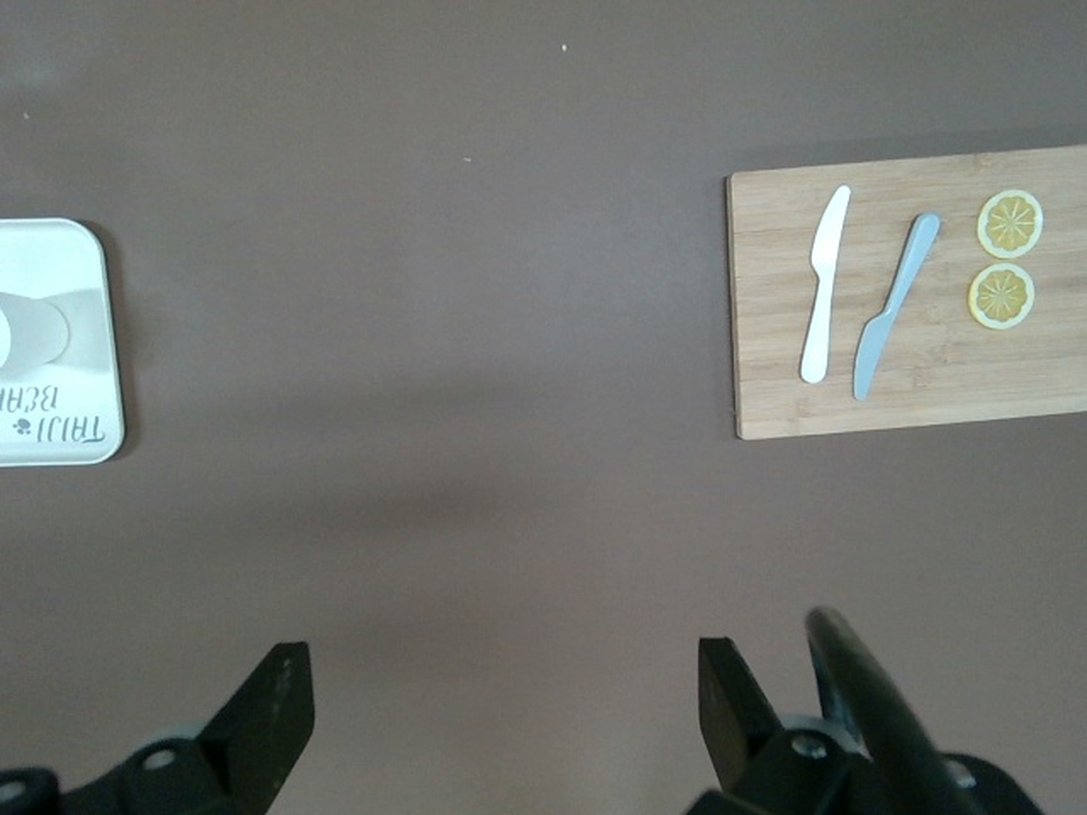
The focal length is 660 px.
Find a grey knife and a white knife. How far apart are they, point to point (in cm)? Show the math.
Grey knife: at (926, 224), depth ≈ 57.5 cm
White knife: at (827, 236), depth ≈ 57.7 cm
Difference across the image ≈ 8.7 cm
Depth difference = 57.7 − 57.5 = 0.2 cm
Straight-line distance = √(difference across the image² + depth difference²) = √(8.7² + 0.2²) = 8.7 cm
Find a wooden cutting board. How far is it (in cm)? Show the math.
Location: (948, 369)
Edge pixels: (902, 159), (922, 423)
Apparent size = √((922 − 902)² + (423 − 159)²) = 265 px
Real size ≈ 23.7 cm
Depth = focal length × real size ÷ apparent size = 660 × 23.7 ÷ 265 = 59.0 cm
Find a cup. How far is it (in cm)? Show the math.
Location: (31, 323)
Edge pixels: (34, 299), (34, 365)
Apparent size = 365 − 299 = 66 px
Real size ≈ 6.0 cm
Depth = focal length × real size ÷ apparent size = 660 × 6.0 ÷ 66 = 60.0 cm
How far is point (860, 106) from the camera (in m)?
0.58
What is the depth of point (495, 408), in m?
0.61
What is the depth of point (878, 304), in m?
0.59
